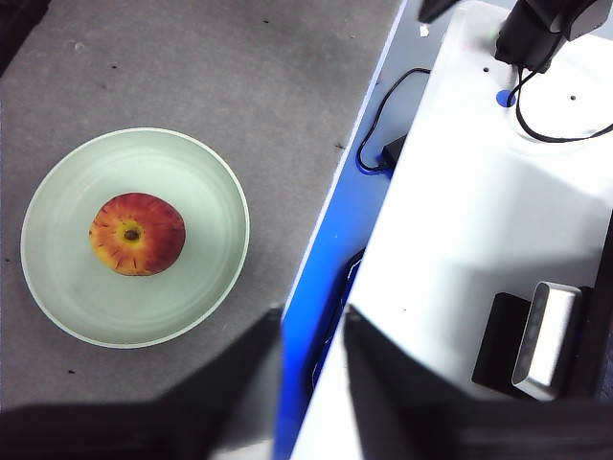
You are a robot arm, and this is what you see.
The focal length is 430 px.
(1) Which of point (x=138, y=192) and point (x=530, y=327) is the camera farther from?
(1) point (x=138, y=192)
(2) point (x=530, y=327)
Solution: 1
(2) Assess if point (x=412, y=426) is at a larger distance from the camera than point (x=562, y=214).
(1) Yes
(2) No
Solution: 2
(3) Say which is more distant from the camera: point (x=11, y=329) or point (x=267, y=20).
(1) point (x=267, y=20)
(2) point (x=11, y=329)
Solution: 1
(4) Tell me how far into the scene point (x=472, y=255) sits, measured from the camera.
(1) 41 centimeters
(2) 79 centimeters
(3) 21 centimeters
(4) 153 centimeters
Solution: 1
